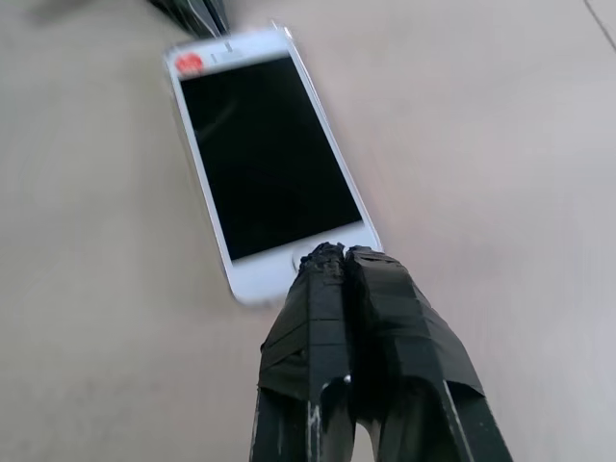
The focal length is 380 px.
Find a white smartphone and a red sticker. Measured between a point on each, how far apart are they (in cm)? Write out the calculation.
White smartphone: at (251, 98), depth ≈ 15.7 cm
Red sticker: at (189, 63), depth ≈ 16.1 cm
Offset across the image ≈ 3.2 cm
Depth offset = 16.1 − 15.7 = 0.4 cm
Straight-line distance = √(offset across the image² + depth offset²) = √(3.2² + 0.4²) = 3.2 cm
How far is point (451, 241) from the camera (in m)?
0.147
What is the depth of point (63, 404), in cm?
12.4
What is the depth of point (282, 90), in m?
0.159
